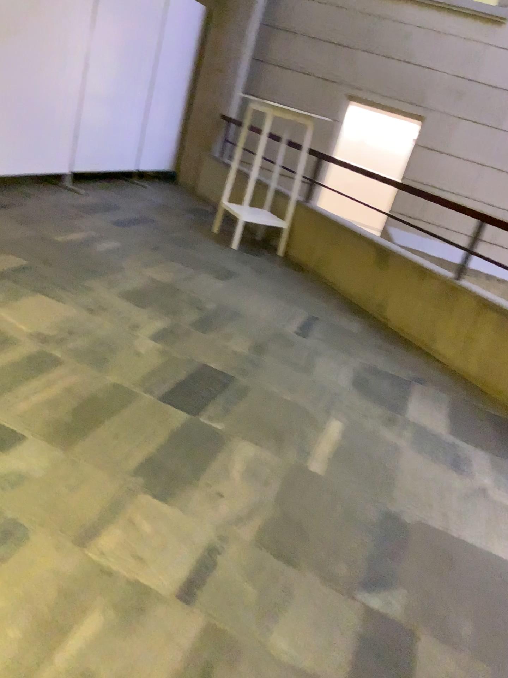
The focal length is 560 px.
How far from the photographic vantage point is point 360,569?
65.9 inches

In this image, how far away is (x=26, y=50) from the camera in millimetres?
4059

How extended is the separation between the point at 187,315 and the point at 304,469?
1335mm

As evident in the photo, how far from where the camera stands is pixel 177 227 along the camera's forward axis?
4910 mm

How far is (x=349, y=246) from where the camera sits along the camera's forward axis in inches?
174

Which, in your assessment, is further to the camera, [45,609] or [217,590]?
[217,590]

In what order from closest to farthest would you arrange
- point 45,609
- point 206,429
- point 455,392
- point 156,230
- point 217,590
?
point 45,609 → point 217,590 → point 206,429 → point 455,392 → point 156,230

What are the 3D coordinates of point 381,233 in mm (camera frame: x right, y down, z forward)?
(975, -751, 4285)

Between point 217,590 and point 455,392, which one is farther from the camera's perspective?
point 455,392

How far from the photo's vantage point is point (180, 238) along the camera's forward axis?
4.60m

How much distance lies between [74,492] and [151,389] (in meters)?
0.70

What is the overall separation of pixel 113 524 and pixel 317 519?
2.17ft

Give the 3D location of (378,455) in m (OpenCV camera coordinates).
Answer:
(0.52, 0.51, 2.32)

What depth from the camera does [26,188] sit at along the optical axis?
4.76 meters

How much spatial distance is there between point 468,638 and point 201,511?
0.82 metres

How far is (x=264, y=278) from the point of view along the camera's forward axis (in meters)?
4.22

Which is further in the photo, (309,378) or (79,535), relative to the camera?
(309,378)

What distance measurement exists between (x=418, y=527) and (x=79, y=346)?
5.11ft

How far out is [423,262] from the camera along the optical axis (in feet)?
12.7

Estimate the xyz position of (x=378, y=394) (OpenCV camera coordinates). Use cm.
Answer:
(64, 32, 287)

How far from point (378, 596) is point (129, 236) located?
3333mm

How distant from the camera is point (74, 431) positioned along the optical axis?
1908mm

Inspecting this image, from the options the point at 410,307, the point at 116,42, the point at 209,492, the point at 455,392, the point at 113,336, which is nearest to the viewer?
the point at 209,492
